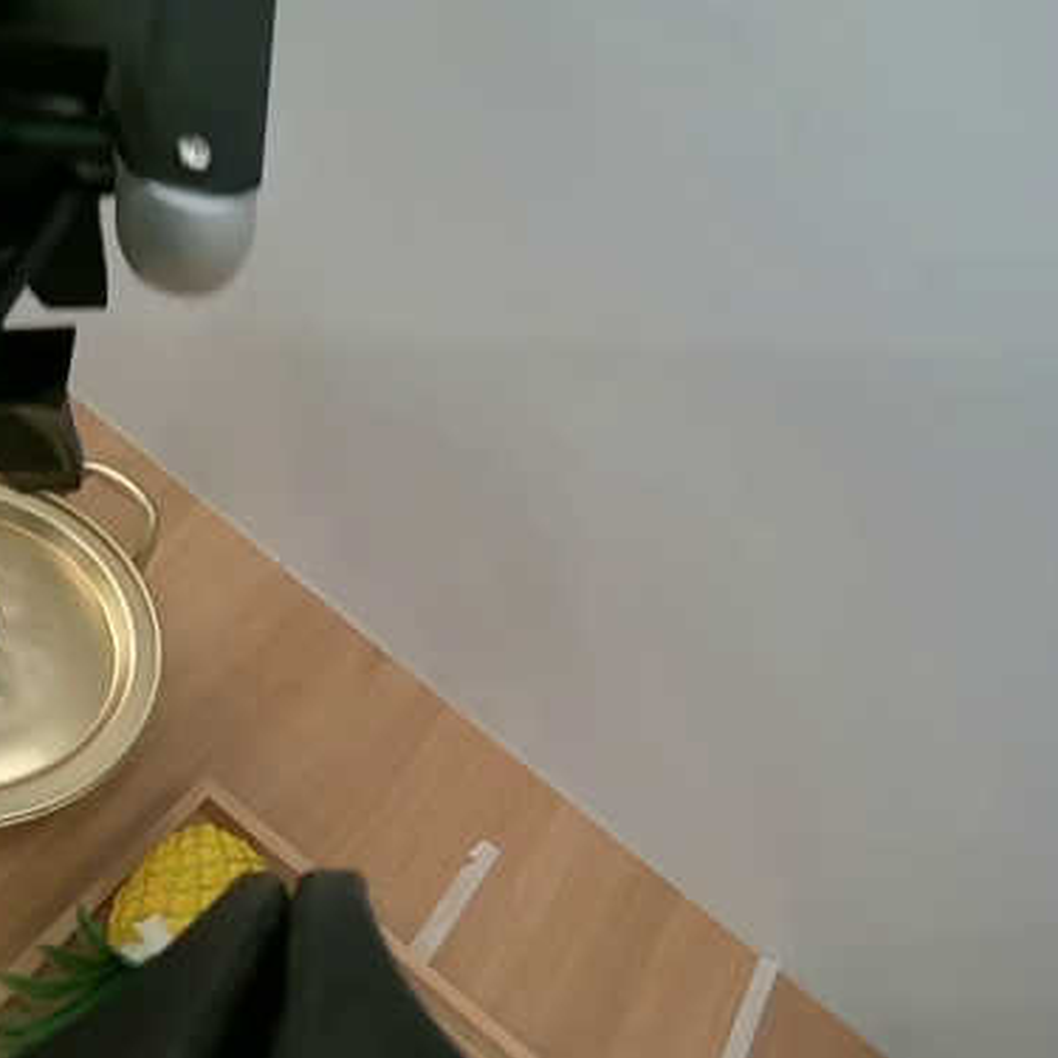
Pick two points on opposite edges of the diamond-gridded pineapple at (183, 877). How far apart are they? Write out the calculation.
Physical span ≈ 6.1 cm
Opposite edges: (110, 938), (234, 836)
Span in pixels = √((234 − 110)² + (938 − 836)²) = 161 px
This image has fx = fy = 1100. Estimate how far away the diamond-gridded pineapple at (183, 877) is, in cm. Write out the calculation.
Distance from the camera = focal length × physical span / span in pixels = 1100 × 6.1 / 161 = 41.7 cm
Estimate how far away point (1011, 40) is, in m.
0.32
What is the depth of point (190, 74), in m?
0.22
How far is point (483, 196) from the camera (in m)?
0.43
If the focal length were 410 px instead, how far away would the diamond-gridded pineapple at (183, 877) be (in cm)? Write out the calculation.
Distance from the camera = focal length × physical span / span in pixels = 410 × 6.1 / 161 = 15.5 cm
